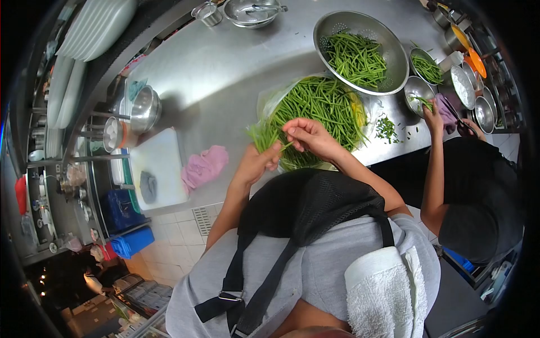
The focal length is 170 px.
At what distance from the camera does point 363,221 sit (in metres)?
0.20

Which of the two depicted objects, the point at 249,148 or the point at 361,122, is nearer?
the point at 249,148

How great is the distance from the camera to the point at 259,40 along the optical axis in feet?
1.95

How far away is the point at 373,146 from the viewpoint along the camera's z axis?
524 mm

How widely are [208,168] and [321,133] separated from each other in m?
0.47

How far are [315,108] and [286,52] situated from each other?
0.946 feet

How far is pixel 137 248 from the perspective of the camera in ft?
5.90

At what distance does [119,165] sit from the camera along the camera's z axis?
5.335 feet

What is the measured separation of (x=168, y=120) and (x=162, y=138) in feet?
0.30

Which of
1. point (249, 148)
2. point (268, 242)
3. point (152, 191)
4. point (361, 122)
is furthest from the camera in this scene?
point (152, 191)

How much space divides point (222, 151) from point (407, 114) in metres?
0.75

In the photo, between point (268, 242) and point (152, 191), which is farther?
point (152, 191)

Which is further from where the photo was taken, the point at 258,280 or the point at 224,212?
the point at 224,212

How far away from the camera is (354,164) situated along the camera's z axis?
1.169 feet

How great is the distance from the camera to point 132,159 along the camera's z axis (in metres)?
0.78

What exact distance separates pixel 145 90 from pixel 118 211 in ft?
5.59

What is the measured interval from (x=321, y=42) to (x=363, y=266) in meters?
0.63

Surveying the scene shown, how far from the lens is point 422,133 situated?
46.4cm

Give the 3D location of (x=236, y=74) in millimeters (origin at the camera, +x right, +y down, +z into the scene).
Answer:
(-124, -396, 625)

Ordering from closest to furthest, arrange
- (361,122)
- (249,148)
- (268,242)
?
1. (268,242)
2. (249,148)
3. (361,122)

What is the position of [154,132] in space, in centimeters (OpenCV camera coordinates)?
(-56.9, -19.8, 72.7)

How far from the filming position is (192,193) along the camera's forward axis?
0.71 meters

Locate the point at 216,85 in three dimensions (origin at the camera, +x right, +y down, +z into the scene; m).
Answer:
(-0.211, -0.364, 0.649)
